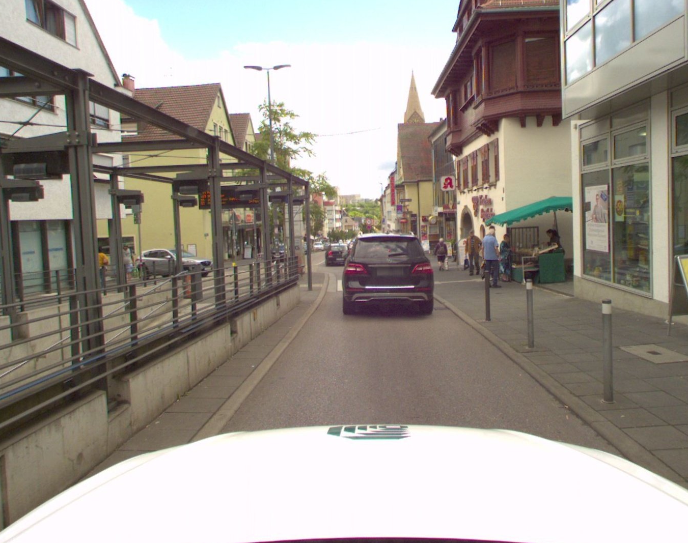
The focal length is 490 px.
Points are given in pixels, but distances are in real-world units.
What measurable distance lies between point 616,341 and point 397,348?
2.98 m

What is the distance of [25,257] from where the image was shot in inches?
691

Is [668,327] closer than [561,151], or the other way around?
[668,327]

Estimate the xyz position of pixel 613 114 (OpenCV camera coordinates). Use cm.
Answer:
(520, -298, 912)

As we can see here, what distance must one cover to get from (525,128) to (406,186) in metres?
37.7

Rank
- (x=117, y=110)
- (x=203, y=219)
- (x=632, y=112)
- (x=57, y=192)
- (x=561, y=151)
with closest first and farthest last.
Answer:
(x=117, y=110)
(x=632, y=112)
(x=561, y=151)
(x=57, y=192)
(x=203, y=219)

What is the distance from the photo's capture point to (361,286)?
31.8ft

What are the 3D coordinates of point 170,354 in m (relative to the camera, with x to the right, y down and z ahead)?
(-1.61, 0.76, 4.76)

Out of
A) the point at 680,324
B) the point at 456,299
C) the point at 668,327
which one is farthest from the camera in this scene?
the point at 456,299

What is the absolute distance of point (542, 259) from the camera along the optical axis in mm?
14572

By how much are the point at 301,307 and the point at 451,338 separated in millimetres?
4746

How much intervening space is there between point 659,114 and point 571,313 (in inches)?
146

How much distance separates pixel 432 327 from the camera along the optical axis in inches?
341

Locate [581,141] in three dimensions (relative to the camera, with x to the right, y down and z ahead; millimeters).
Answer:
(5279, -2850, 10575)

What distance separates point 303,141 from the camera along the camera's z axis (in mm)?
20743

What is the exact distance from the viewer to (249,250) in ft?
149

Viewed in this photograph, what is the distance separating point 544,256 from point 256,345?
1034cm

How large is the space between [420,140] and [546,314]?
1898 inches

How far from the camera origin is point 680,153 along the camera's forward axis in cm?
725

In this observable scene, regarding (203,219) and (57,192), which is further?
(203,219)

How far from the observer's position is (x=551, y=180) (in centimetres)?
1671

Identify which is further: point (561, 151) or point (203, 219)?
point (203, 219)

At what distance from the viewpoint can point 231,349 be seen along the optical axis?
21.7 feet
